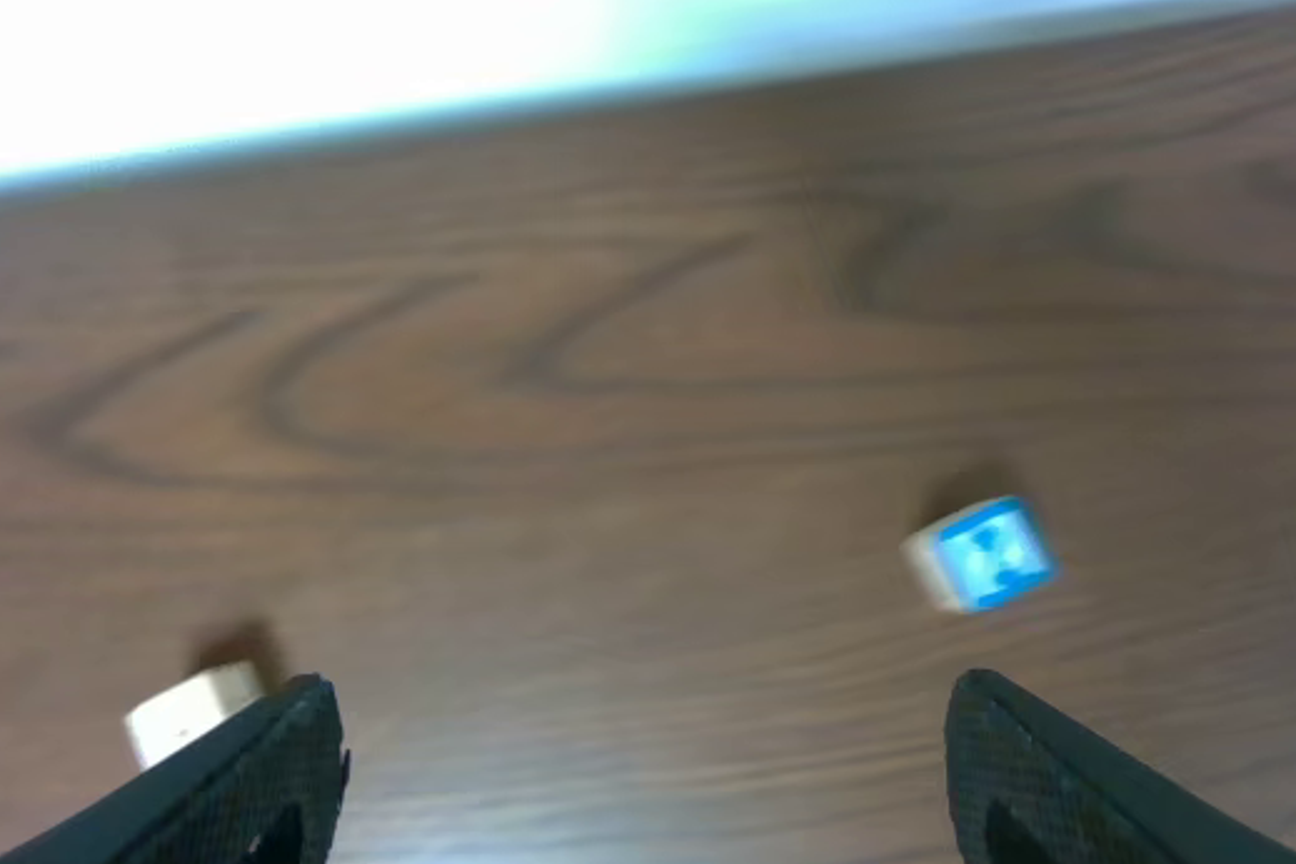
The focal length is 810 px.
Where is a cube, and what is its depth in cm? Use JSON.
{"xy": [980, 558], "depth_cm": 27.4}
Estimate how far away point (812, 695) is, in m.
0.299
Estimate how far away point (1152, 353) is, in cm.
31.2
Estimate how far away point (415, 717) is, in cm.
30.6
